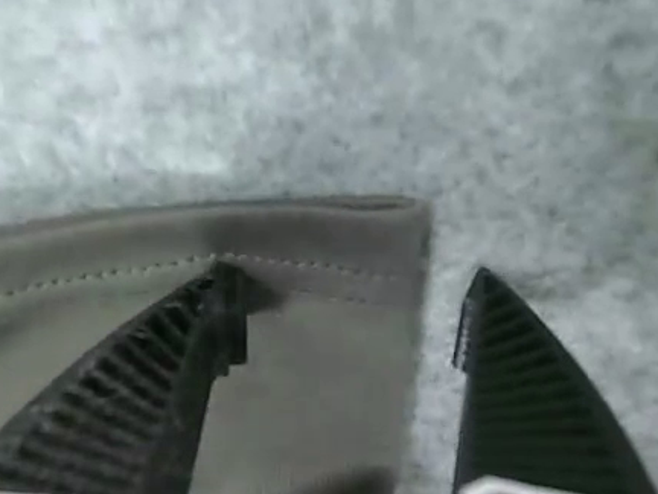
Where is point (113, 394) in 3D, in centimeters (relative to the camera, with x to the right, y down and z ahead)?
(-3.0, 2.0, 9.6)

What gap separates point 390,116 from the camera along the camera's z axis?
10.5 centimetres

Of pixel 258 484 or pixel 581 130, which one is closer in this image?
pixel 581 130

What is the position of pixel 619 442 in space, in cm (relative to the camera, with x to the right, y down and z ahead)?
(3.5, 2.3, 8.8)

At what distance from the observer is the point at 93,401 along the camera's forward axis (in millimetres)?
94

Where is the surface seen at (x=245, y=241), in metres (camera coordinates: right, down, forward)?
(-0.014, -0.001, 0.115)

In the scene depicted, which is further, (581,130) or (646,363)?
(646,363)

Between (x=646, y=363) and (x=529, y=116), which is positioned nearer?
(x=529, y=116)

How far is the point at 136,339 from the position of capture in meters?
0.11

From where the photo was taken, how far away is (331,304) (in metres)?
0.12

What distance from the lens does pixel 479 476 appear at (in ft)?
0.28

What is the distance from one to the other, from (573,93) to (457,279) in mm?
37

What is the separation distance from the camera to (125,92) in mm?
102

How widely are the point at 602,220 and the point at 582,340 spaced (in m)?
0.03

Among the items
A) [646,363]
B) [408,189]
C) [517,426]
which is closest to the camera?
[517,426]

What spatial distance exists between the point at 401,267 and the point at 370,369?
0.02m

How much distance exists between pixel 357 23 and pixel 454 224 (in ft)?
0.12

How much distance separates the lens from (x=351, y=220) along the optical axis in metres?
0.11

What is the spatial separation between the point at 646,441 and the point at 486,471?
7.5 cm

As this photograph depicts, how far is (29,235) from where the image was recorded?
0.11 m

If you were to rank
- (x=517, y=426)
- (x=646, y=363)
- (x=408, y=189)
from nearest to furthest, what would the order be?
1. (x=517, y=426)
2. (x=408, y=189)
3. (x=646, y=363)

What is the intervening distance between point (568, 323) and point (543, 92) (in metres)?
0.04

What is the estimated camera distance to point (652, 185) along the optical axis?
112mm
